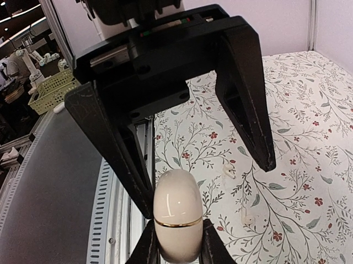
the white case at (176, 215) depth (from camera) = 7 cm
the point at (321, 222) depth estimate = 21 cm
the point at (325, 88) depth from viewpoint = 43 cm
the point at (108, 188) depth = 36 cm
